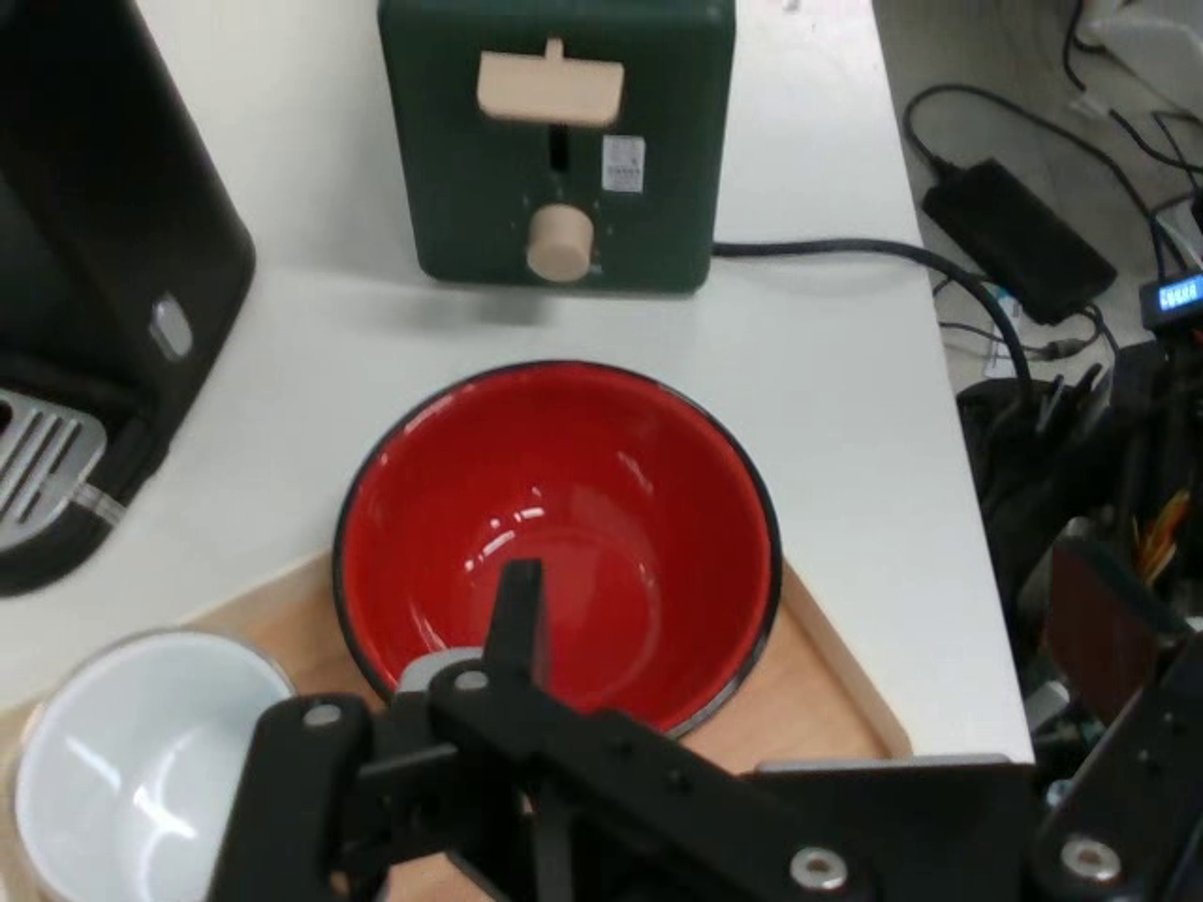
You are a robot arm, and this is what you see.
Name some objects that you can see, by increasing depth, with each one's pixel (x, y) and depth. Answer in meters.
- black coffee machine: [126, 264]; 0.426 m
- wooden tray: [805, 698]; 0.436 m
- green toaster: [542, 141]; 0.445 m
- red bowl: [655, 534]; 0.447 m
- black power adapter: [1014, 237]; 1.258 m

